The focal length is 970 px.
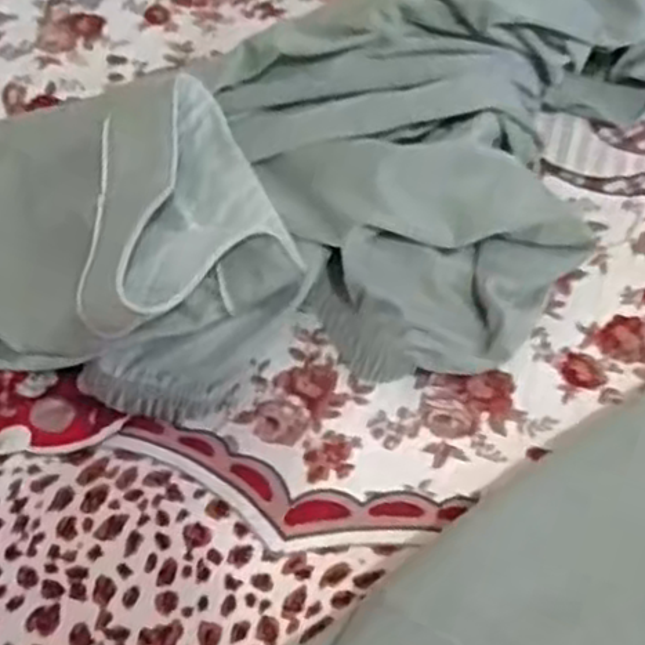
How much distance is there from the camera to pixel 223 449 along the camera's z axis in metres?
0.404

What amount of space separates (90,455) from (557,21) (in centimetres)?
28.9

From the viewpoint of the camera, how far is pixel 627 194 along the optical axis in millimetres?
475

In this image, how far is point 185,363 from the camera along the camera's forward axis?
0.399 metres

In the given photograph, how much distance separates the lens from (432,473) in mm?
389

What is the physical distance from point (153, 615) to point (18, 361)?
0.124 metres

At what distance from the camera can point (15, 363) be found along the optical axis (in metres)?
0.409

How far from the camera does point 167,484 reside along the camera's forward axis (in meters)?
0.393

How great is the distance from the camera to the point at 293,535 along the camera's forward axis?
1.235ft

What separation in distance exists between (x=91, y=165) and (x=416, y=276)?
6.04 inches

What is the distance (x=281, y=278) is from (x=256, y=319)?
20 millimetres

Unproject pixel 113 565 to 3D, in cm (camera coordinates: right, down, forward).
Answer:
(-8.1, 9.5, 37.2)

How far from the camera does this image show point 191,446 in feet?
1.334

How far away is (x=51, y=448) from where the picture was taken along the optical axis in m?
0.409

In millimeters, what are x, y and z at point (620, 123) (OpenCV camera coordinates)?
(153, -101, 505)

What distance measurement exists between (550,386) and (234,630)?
0.553 ft

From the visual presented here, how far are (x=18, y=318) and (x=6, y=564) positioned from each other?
10.6 centimetres

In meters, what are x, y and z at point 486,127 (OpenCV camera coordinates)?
(0.071, -0.082, 0.423)
